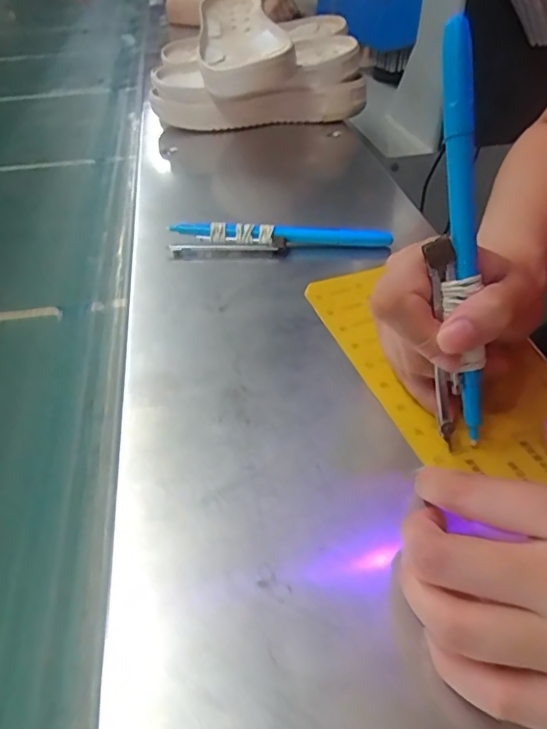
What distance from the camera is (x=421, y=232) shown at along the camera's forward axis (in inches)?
29.59

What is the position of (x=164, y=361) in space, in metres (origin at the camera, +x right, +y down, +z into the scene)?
(-0.064, -0.001, 0.297)

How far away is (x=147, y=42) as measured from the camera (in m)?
1.111

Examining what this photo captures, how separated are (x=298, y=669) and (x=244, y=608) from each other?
30mm

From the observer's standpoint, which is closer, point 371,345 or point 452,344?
point 452,344

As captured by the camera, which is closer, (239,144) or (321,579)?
(321,579)

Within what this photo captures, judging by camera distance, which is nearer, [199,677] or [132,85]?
[199,677]

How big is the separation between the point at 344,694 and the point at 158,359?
198 millimetres

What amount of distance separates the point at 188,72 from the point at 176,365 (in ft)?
1.443

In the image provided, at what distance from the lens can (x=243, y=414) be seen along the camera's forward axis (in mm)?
265

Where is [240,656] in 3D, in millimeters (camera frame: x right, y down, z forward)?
(-12, 105, 176)

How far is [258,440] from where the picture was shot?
0.823 ft

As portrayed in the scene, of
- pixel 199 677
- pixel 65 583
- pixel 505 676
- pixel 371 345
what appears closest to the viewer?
pixel 505 676

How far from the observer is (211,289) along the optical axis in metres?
0.353

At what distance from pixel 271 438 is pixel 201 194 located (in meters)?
0.428

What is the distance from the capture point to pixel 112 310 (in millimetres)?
383

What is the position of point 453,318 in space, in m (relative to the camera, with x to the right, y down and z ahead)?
(0.073, -0.018, 0.209)

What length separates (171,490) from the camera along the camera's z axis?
229 millimetres

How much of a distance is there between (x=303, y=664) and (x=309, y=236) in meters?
0.295

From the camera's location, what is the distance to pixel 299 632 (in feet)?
0.590

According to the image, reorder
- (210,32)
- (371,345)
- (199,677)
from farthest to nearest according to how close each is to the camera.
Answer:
(210,32)
(371,345)
(199,677)

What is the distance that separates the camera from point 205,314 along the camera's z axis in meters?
0.334

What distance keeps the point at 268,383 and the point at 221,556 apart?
0.108 metres
